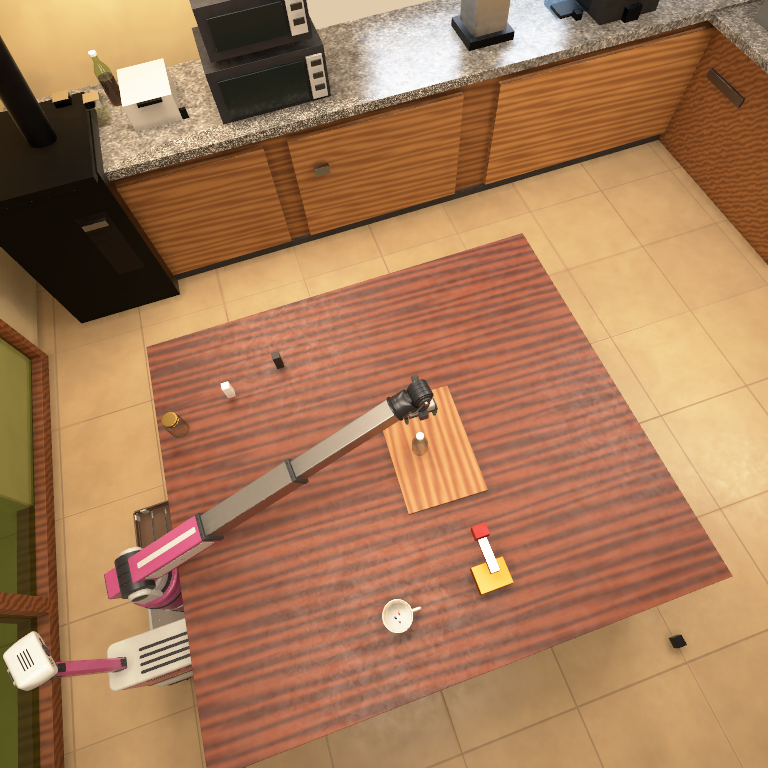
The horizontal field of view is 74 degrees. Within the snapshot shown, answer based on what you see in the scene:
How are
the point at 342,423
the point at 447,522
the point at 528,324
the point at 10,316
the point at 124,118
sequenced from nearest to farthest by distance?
1. the point at 447,522
2. the point at 342,423
3. the point at 528,324
4. the point at 124,118
5. the point at 10,316

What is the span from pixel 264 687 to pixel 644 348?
292.6 centimetres

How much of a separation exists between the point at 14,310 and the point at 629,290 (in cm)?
420.1

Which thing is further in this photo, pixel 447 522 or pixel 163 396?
pixel 163 396

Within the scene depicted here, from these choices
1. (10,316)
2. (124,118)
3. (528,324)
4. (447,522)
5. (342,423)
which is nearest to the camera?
(447,522)

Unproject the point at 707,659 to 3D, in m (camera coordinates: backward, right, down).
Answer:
(-2.553, 1.612, 1.373)

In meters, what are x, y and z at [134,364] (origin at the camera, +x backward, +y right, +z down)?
(-3.495, -1.702, -0.133)

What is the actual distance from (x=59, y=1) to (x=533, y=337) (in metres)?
3.337

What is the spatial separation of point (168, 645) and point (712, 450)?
9.972 ft

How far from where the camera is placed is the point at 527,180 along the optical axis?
160.16 inches

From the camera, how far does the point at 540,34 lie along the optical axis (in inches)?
127.08

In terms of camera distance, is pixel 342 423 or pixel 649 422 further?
pixel 649 422

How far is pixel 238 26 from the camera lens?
2.586 metres

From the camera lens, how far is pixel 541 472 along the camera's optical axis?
2.125 m

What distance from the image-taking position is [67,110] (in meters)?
2.958

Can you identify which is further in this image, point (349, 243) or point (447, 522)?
point (349, 243)

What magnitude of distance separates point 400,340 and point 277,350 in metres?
0.591

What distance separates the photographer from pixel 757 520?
283.5cm

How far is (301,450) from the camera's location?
2223 mm

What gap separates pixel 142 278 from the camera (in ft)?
11.465

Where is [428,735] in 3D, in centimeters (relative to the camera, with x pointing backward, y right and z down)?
(-247.3, 21.5, 169.7)

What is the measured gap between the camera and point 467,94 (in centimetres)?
327.4

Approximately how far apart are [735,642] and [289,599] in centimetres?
227.1
